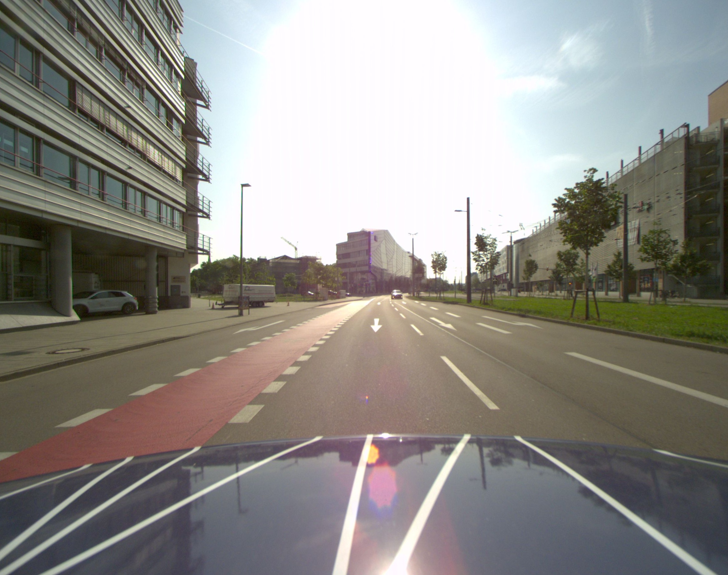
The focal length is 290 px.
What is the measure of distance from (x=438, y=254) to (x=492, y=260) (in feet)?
40.7

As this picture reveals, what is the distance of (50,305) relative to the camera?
41.1 feet

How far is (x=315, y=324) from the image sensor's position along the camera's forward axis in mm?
14385

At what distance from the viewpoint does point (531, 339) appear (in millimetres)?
8762

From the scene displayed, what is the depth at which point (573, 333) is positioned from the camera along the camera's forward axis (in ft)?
31.2

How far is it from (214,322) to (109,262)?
1368cm

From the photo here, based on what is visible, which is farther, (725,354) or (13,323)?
(13,323)

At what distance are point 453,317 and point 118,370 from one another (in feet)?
45.7

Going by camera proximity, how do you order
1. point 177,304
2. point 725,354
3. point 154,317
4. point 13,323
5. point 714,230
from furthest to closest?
point 714,230
point 177,304
point 154,317
point 13,323
point 725,354

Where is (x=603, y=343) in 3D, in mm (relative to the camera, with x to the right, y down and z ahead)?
(6734, 1568, 7887)

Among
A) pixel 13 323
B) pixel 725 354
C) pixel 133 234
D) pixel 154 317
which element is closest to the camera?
pixel 725 354

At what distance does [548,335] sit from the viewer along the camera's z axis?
9386 millimetres

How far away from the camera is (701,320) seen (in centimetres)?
1323

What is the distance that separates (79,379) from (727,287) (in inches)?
2507

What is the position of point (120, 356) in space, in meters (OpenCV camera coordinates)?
(-6.47, 1.86, 7.79)

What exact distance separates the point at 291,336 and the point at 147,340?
4694mm

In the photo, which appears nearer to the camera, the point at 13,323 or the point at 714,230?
the point at 13,323

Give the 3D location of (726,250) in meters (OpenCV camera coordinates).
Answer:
(47.60, -4.78, 36.53)

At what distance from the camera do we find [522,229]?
25.6 metres

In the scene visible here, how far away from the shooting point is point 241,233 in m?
19.1

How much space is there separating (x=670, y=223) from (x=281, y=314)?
54.4 meters

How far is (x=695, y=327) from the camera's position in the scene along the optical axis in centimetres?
1133

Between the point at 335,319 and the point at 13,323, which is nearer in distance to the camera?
the point at 13,323
